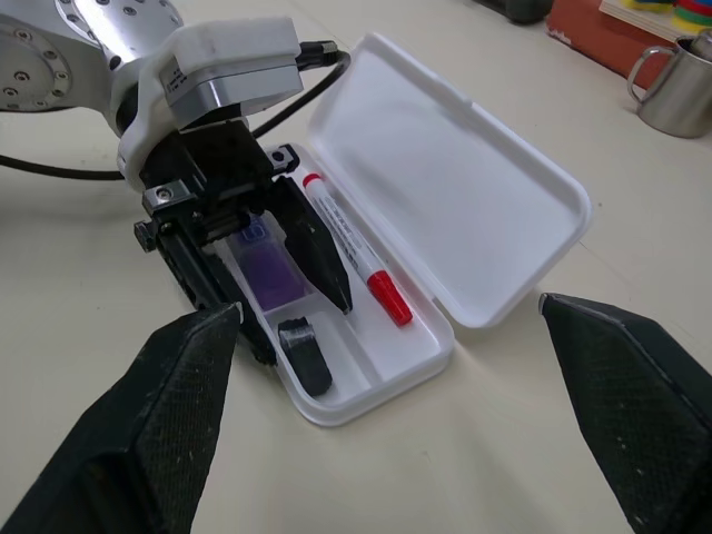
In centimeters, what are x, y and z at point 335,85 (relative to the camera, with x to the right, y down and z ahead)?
(-1.0, -12.5, 30.0)

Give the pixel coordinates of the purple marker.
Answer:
[267, 269]

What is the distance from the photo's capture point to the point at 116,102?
202mm

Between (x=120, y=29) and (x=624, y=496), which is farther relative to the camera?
(x=120, y=29)

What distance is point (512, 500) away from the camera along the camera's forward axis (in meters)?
0.186

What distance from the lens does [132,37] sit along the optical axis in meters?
0.195

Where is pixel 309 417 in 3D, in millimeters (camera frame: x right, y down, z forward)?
(-18, 68, 199)

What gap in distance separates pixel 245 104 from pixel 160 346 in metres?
0.107

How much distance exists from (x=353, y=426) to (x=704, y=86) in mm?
467

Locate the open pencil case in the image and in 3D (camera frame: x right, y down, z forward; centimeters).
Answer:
[467, 199], at (6.1, -3.5, 22.7)

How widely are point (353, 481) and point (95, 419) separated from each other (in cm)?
14.7

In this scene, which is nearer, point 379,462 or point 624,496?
point 624,496

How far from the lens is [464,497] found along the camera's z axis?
0.186 metres

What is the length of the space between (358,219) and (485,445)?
0.147 metres

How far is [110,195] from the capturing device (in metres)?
0.269

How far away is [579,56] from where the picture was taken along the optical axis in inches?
22.31

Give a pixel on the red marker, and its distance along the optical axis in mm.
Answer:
[348, 246], 268 mm

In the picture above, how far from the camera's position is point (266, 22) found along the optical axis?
0.149 metres

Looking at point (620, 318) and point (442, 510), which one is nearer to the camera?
point (620, 318)

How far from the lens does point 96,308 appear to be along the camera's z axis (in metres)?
0.220
